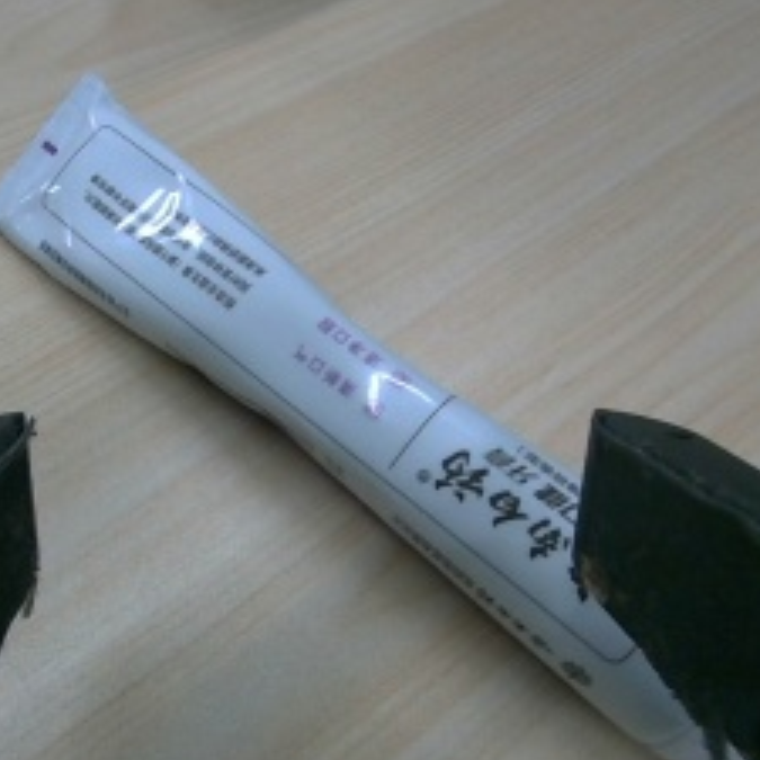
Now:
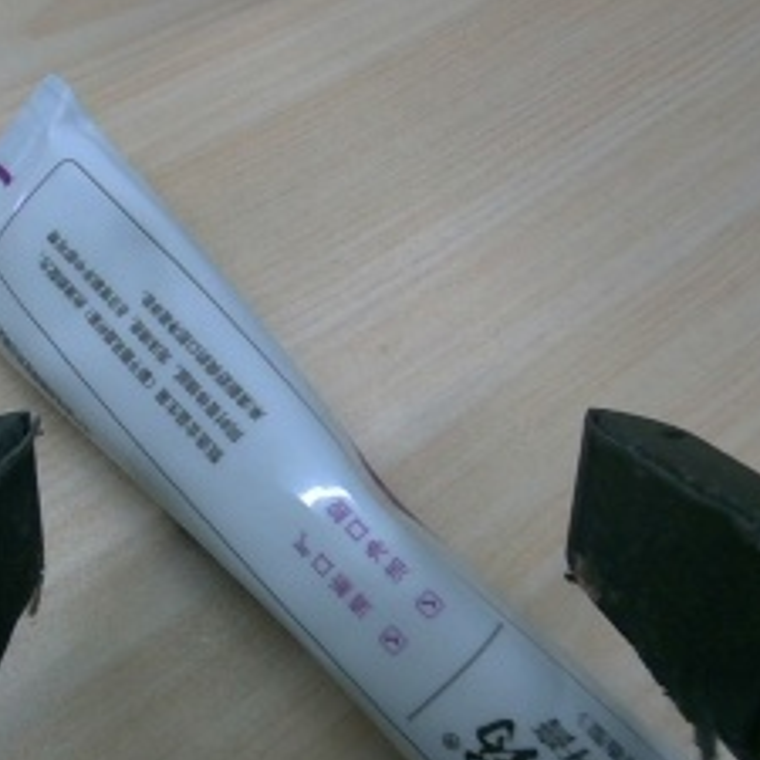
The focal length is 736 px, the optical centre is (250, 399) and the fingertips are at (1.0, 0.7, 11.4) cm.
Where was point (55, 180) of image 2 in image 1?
[94, 142]
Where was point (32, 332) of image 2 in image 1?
[79, 246]
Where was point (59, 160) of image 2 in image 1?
[97, 128]
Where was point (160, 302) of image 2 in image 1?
[183, 211]
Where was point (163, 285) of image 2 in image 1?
[185, 201]
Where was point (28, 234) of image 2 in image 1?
[74, 181]
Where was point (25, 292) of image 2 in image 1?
[72, 219]
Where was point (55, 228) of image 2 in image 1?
[96, 172]
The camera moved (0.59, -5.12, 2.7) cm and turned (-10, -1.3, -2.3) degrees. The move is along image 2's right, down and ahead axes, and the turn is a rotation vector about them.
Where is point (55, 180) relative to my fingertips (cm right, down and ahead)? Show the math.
In image 1: (94, 142)
Lens distortion: small
Without the rotation = (94, 142) rotated by (10, 1.3, 2.3) degrees = (113, -18)
Disparity in y = -18 - 180 = -198 px
Pixels from centre = -18 - 399 = -417 px
Depth = (focal length * move down - pixels from centre * move ahead) / disparity = (736 * (-5.12) - (-417) * 2.7) / (-198) = (-3768.32 - (-1125.9)) / (-198) = -2642.42 / (-198) = 13.3 cm
Right of the camera = (x - centre x) * depth / focal length = (55 - 250) * 13.3 / 736 = -3.5 cm
Down from the camera = (y - centre y) * depth / focal length = (180 - 399) * 13.3 / 736 = -4.0 cm
From the fingertips = (right, down, depth) - fingertips = (-3.5, -4.0, 13.3) - (1.0, 0.7, 11.4) = (-4.5, -4.7, 1.9) cm
Between the fingers? no
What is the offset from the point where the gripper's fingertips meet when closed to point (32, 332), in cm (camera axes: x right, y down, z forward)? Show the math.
In image 1: (79, 246)
Lens distortion: small
Without the rotation = (79, 246) rotated by (10, 1.3, 2.3) degrees = (97, 100)
Disparity in y = 100 - 332 = -232 px
Pixels from centre = 100 - 399 = -299 px
Depth = (focal length * move down - pixels from centre * move ahead) / disparity = (736 * (-5.12) - (-299) * 2.7) / (-232) = (-3768.32 - (-807.3)) / (-232) = -2961.02 / (-232) = 12.8 cm
Right of the camera = (x - centre x) * depth / focal length = (32 - 250) * 12.8 / 736 = -3.8 cm
Down from the camera = (y - centre y) * depth / focal length = (332 - 399) * 12.8 / 736 = -1.2 cm
From the fingertips = (right, down, depth) - fingertips = (-3.8, -1.2, 12.8) - (1.0, 0.7, 11.4) = (-4.8, -1.9, 1.4) cm
Between the fingers? no
